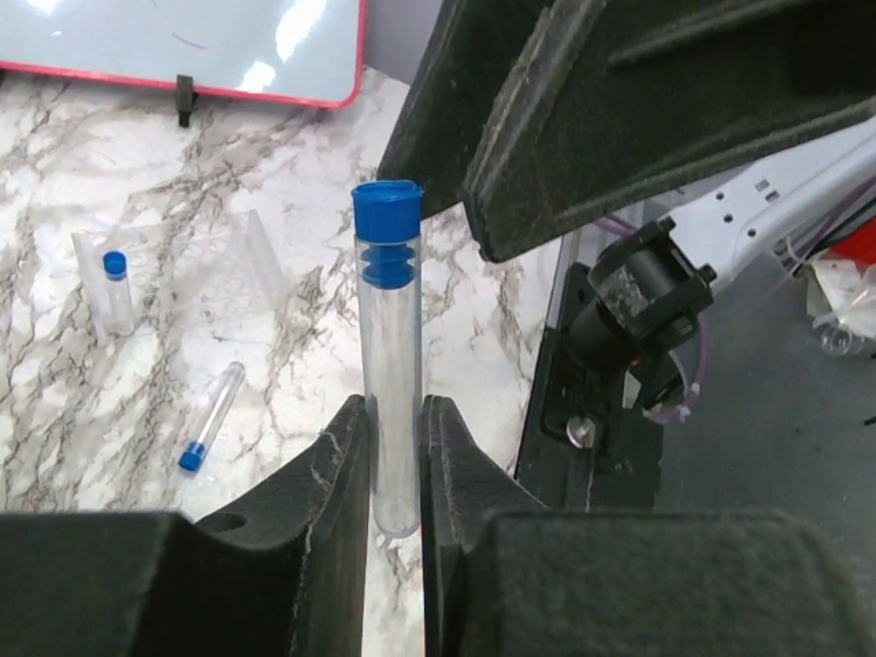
1. For the short capped tube at [115, 288] to reach the slim capped tube at [210, 416], which vertical direction in the image does it need to move?
A: down
B: up
A
2. Which way sideways should the slim capped tube at [210, 416] move so that it sits halfway across the photo horizontally?
A: left
B: right
B
3. gripper too close to the short capped tube at [115, 288]. which way should it move sideways, left or right?
A: right
B: left
A
4. So if the arm pushes the gripper 11 in forward, do the fingertips end up past the slim capped tube at [210, 416] or not?
A: No
B: Yes
B
